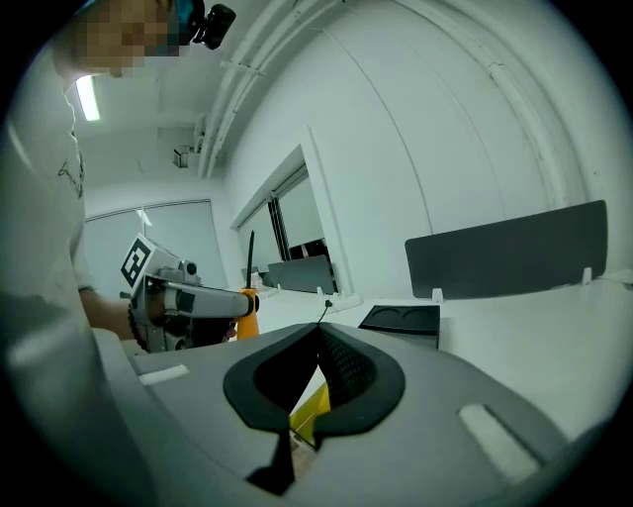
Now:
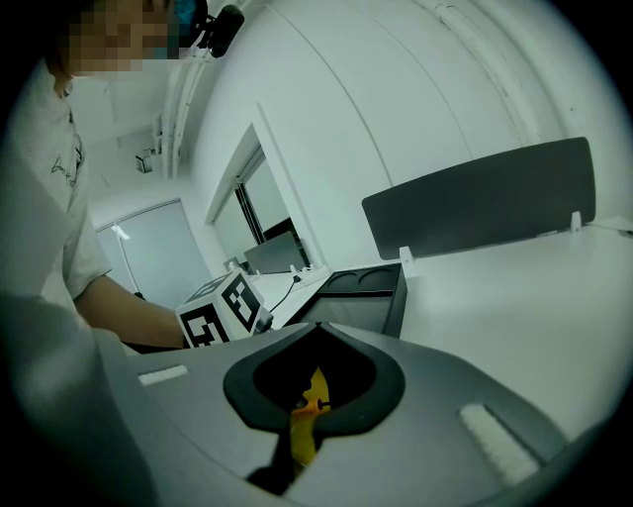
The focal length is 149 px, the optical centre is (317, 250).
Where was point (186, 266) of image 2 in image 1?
[204, 265]
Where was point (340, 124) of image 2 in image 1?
[390, 163]
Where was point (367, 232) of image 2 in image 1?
[401, 268]
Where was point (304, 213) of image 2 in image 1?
[340, 239]
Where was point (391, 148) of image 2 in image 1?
[435, 194]
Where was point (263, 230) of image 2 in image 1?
[290, 245]
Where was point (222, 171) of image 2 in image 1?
[259, 183]
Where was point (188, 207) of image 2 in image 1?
[216, 209]
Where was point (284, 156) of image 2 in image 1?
[329, 183]
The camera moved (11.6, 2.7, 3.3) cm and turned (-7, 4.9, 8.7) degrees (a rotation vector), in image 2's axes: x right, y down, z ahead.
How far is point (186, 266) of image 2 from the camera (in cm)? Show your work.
Match in image 1: (204, 265)
Lens distortion: too large to triangulate
Estimated depth ~ 194.4 cm
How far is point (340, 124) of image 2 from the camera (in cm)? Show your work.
Match in image 1: (390, 163)
Lens distortion: too large to triangulate
Estimated depth ~ 51.0 cm
